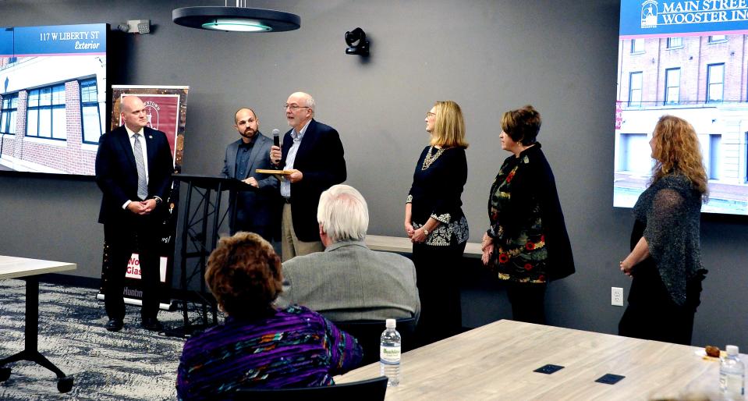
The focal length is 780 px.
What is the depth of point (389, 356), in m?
2.201
